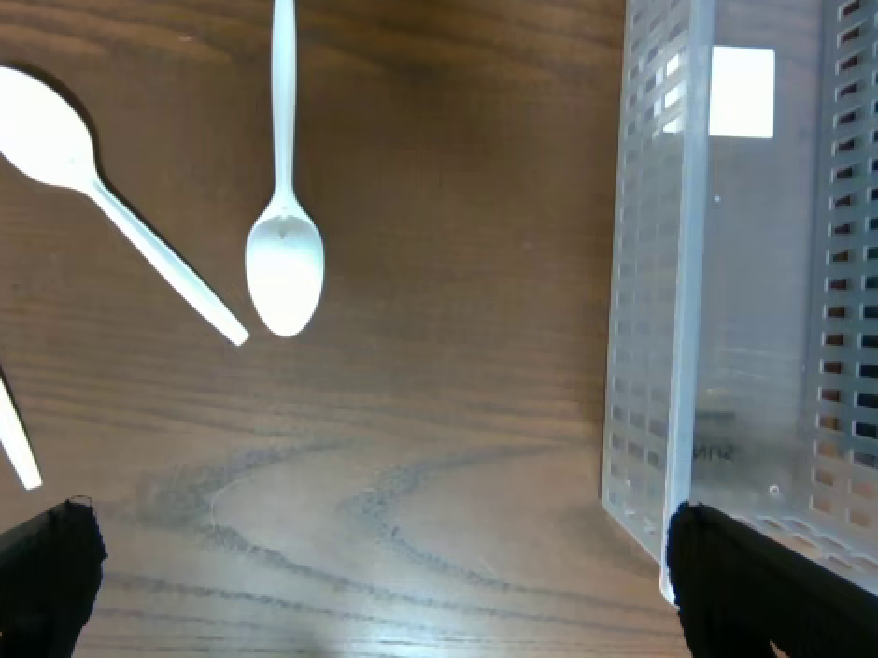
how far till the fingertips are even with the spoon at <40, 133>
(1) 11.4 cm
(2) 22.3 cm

(2)

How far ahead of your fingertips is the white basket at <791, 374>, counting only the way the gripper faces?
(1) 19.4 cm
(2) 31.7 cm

(1)

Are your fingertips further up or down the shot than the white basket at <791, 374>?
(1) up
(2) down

(2)

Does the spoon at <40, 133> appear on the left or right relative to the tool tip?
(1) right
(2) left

(2)

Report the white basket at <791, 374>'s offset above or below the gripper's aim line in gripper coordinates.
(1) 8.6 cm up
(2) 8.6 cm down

(2)

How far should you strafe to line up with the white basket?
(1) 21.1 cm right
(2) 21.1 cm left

(1)

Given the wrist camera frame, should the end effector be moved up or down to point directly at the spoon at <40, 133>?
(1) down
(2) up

(2)

